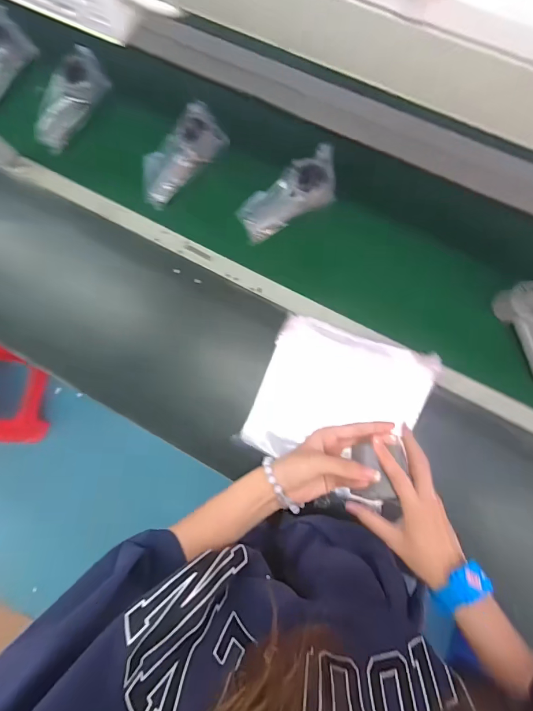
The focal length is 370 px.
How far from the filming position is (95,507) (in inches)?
59.24

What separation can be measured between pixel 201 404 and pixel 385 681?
30.34 inches

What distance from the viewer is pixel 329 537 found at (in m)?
0.504

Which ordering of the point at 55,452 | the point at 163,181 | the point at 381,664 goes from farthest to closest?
the point at 55,452 > the point at 163,181 > the point at 381,664

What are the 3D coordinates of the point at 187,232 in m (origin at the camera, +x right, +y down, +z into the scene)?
(-0.205, -0.320, 0.965)

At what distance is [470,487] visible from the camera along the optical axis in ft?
2.316

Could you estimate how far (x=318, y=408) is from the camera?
616mm

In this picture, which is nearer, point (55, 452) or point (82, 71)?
point (82, 71)

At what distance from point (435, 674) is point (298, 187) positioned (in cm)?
64.0

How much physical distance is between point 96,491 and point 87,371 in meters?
0.887

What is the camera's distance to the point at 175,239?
70.1cm

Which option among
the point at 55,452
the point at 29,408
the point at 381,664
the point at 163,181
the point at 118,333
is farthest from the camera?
the point at 55,452

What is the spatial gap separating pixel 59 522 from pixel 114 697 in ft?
4.852

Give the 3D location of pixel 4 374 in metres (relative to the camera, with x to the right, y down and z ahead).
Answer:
(-0.966, 0.071, 1.366)

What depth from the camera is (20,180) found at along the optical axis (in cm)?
71.4

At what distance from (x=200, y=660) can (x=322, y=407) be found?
387 mm

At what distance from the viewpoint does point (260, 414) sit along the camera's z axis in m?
0.622

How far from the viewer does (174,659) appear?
27.9 centimetres

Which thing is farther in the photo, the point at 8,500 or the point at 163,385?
the point at 8,500

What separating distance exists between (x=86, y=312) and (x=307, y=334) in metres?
0.522

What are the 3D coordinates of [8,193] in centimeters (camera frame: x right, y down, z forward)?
(-49.4, -31.0, 71.0)

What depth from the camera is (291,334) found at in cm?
60.6

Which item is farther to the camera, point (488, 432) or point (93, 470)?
point (93, 470)
